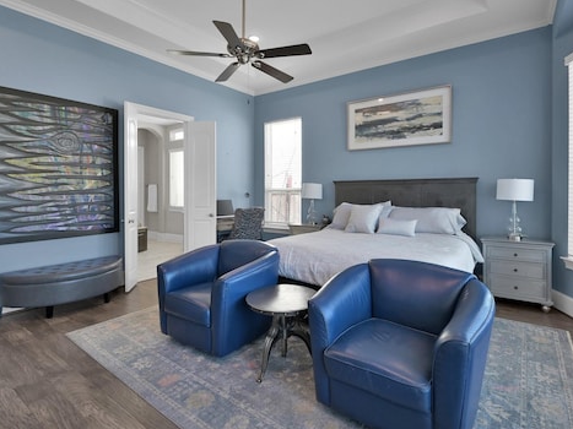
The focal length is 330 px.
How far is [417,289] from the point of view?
2.12 m

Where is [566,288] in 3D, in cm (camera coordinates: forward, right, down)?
(343, 296, 78)

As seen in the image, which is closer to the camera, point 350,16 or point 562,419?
point 562,419

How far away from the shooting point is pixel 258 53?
2789mm

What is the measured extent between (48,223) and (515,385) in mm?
4596

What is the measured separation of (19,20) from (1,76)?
0.64 metres

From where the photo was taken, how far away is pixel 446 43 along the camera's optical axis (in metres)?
4.20

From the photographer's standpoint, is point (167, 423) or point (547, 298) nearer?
point (167, 423)

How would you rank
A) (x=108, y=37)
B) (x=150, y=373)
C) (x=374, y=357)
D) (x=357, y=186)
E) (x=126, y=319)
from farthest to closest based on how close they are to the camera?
(x=357, y=186), (x=108, y=37), (x=126, y=319), (x=150, y=373), (x=374, y=357)

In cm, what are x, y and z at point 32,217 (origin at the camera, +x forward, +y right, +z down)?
(365, -277, 2)

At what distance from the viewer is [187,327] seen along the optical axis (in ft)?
8.79

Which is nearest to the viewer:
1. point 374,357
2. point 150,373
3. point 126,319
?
point 374,357

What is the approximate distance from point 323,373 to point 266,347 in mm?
544

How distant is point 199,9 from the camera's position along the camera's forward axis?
150 inches

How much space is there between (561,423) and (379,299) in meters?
1.12

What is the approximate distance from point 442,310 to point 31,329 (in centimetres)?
357

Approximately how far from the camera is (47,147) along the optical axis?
146 inches

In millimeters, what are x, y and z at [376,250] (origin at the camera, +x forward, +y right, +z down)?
(2940, 809, 319)

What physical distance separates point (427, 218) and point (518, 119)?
64.5 inches

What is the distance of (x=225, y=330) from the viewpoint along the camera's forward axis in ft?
8.15

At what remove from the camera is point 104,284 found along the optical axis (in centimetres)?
377

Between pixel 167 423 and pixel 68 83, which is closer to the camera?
pixel 167 423

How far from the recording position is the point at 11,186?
3498mm
